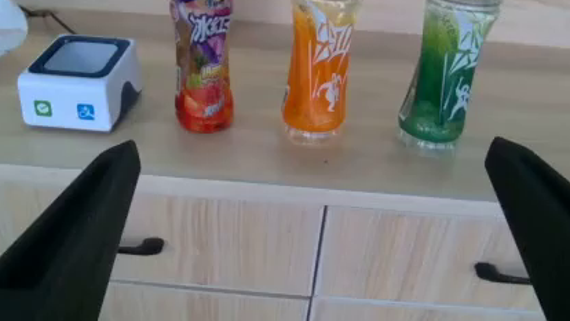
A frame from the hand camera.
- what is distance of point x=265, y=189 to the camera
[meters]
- Roughly 0.413 meters.
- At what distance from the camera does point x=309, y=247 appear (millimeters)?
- Roughly 441 millimeters.
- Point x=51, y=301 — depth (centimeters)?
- Roughly 7.2 centimeters.
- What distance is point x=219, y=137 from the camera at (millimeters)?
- Roughly 482 millimeters.
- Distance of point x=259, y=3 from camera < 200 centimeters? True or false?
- True.
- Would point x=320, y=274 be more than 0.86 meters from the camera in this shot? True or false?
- False.
